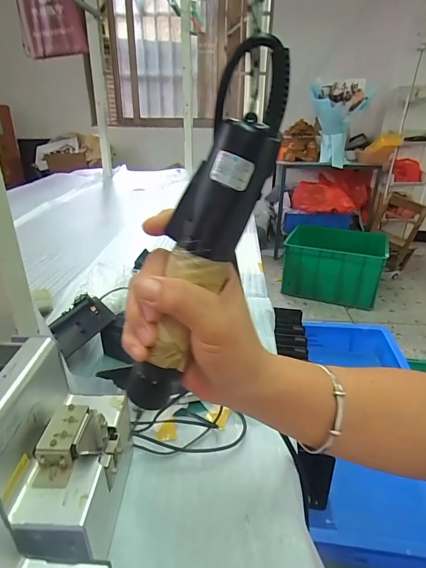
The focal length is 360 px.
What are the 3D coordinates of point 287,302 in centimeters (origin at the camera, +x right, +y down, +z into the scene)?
(46.3, 11.3, 221.8)

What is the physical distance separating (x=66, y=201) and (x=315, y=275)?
4.636 feet

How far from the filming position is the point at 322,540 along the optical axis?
44.1 centimetres

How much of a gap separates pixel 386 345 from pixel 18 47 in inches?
103.40

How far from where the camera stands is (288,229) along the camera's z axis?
2.76 metres

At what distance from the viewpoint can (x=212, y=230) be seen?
210mm

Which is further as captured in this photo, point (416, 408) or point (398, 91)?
point (398, 91)

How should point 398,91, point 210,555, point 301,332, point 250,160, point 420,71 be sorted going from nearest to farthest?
point 250,160 < point 210,555 < point 301,332 < point 420,71 < point 398,91

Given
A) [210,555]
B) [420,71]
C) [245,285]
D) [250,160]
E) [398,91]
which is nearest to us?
[250,160]

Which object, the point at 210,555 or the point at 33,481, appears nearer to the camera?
the point at 33,481

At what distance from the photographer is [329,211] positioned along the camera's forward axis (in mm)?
2522

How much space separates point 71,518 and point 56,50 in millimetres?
2405

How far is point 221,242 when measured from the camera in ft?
0.70

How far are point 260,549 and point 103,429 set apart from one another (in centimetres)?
16.3

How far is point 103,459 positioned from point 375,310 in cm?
206.6

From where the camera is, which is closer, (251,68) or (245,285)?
(251,68)

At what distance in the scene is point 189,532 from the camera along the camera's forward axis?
0.977ft

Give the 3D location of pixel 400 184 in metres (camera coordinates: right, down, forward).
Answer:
(1.282, -0.682, 2.466)

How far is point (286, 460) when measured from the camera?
14.09 inches

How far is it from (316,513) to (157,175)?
1766mm

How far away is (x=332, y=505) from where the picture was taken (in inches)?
21.79

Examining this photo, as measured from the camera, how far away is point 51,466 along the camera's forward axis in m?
0.26

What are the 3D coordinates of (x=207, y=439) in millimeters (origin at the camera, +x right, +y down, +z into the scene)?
(-6, 168, 382)
